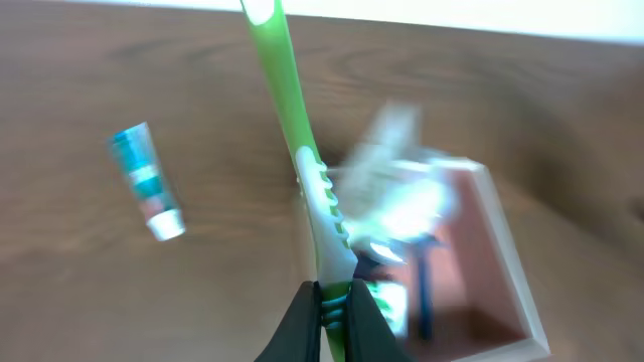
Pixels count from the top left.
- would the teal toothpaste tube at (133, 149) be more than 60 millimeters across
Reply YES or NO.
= NO
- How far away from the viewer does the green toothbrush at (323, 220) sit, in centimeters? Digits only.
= 8.8
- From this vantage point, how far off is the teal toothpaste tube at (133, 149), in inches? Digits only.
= 15.0
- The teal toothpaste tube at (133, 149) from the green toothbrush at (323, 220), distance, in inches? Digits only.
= 14.7
